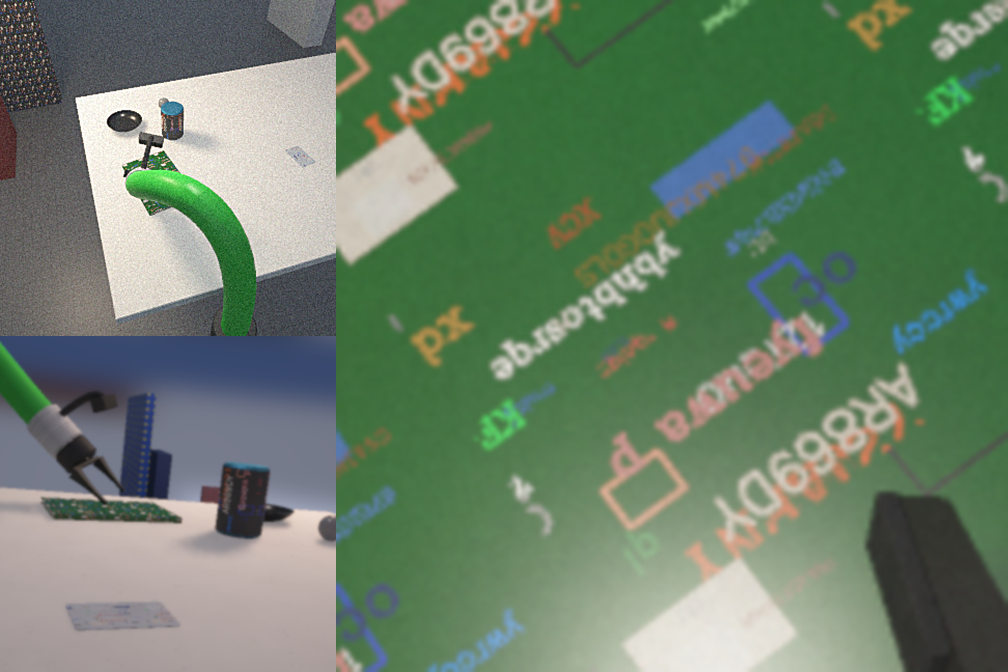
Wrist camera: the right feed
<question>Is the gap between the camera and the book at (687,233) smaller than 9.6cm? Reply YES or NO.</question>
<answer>NO</answer>
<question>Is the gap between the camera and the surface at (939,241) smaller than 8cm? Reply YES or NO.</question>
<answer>NO</answer>
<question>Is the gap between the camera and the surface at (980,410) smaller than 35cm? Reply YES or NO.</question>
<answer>YES</answer>
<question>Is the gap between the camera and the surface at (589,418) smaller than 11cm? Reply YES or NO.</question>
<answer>NO</answer>
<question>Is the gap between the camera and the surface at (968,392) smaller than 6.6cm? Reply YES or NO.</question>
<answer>NO</answer>
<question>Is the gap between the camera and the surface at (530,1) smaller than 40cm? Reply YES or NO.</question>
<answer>YES</answer>
